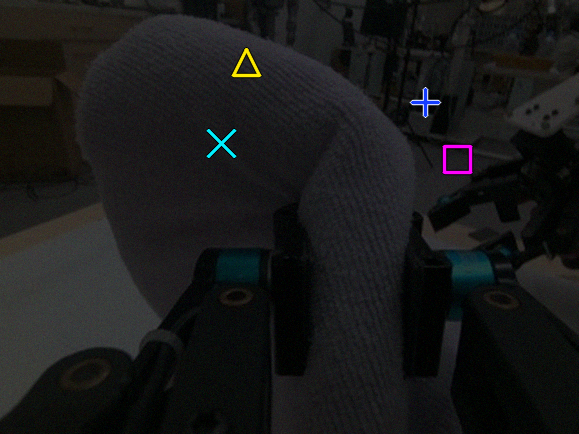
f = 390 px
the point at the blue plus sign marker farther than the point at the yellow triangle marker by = 10.4 ft
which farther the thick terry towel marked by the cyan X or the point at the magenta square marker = the point at the magenta square marker
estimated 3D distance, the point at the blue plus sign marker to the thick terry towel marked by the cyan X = 11.5 ft
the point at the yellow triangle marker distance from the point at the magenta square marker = 10.4 ft
